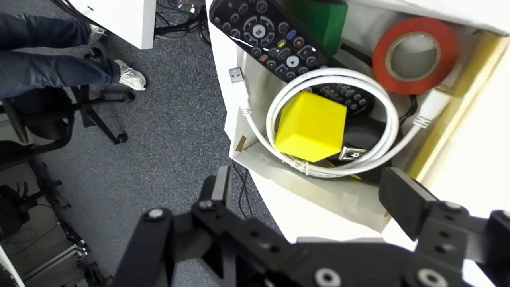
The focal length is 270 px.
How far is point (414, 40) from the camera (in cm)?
25.7
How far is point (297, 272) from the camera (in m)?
0.073
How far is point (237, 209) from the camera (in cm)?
165.6
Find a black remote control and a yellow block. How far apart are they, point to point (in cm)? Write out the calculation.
Black remote control: pixel (254, 21), depth ≈ 20.9 cm
Yellow block: pixel (308, 140), depth ≈ 24.6 cm
Difference across the image ≈ 10.4 cm
Depth difference = 24.6 - 20.9 = 3.7 cm
Straight-line distance = √(difference across the image² + depth difference²) = √(10.4² + 3.7²) = 11.0 cm
